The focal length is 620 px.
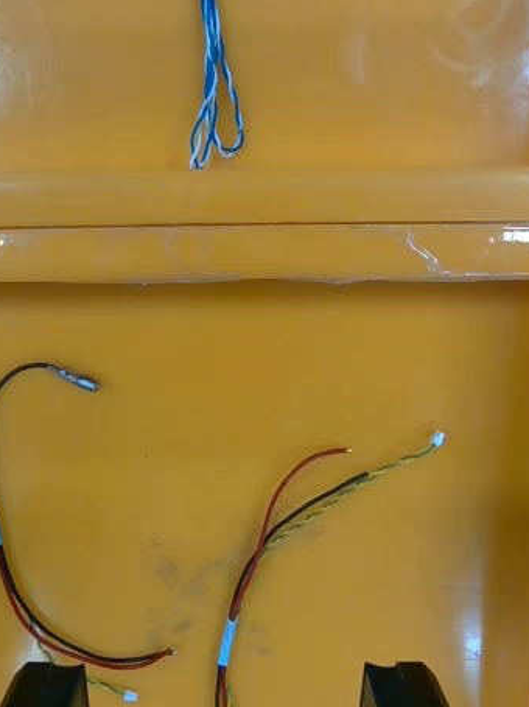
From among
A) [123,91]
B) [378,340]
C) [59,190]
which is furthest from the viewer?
[378,340]

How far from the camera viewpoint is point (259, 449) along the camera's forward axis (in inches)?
10.20

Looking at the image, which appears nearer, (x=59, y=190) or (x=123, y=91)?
(x=59, y=190)

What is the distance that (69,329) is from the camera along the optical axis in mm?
245

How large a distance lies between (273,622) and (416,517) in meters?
0.080

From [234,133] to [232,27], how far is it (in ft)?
0.120

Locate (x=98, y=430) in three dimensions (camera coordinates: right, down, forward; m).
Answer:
(-0.070, 0.033, 0.254)

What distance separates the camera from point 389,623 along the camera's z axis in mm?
278

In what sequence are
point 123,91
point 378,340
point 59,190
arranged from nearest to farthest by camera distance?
point 59,190 < point 123,91 < point 378,340

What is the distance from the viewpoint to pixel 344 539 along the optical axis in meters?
0.269

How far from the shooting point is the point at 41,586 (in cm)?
26.7

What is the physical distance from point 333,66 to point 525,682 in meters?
0.284

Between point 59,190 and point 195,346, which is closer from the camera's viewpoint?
point 59,190

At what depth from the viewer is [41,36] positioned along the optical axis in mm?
225

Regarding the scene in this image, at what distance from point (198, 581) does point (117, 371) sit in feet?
0.334

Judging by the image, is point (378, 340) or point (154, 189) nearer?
point (154, 189)

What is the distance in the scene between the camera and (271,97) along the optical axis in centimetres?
23.3

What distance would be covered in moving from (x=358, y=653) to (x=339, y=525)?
2.59 inches

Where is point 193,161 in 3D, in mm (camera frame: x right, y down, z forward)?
(-27, -73, 235)

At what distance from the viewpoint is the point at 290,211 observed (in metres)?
0.175

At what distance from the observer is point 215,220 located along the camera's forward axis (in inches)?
6.90

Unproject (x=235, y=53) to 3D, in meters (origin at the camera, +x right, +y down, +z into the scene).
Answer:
(-0.011, -0.110, 0.229)

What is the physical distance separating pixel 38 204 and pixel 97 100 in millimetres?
78
